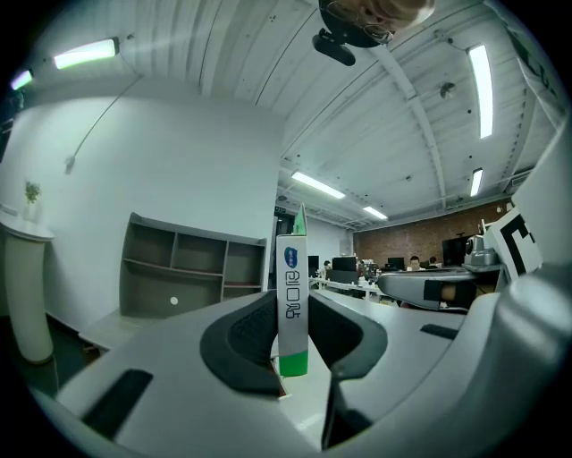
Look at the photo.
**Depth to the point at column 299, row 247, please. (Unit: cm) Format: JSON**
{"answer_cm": 10.7}

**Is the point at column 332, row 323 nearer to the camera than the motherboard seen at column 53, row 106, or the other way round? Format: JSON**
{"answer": null}

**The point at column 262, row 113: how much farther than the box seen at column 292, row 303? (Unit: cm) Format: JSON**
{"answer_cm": 115.2}

